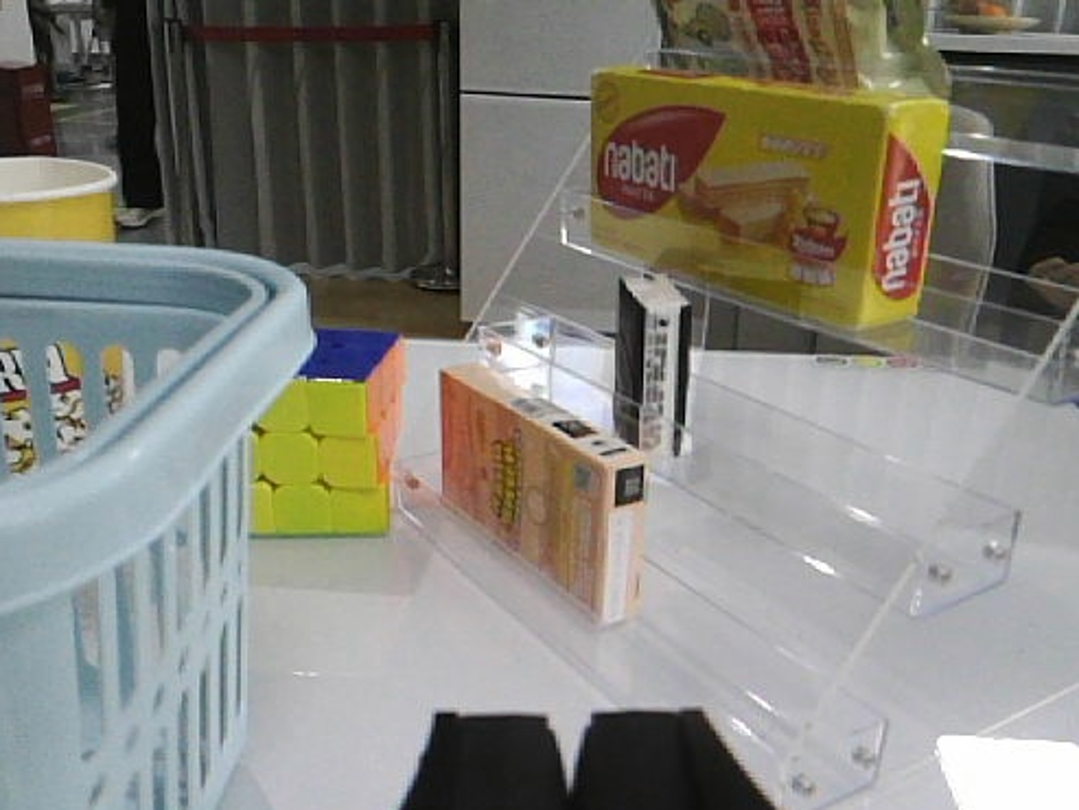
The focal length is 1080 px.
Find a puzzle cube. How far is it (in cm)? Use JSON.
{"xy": [329, 432], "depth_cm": 55.3}
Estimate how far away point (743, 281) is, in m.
0.499
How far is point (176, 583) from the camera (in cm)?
29.1
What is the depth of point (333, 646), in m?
0.489
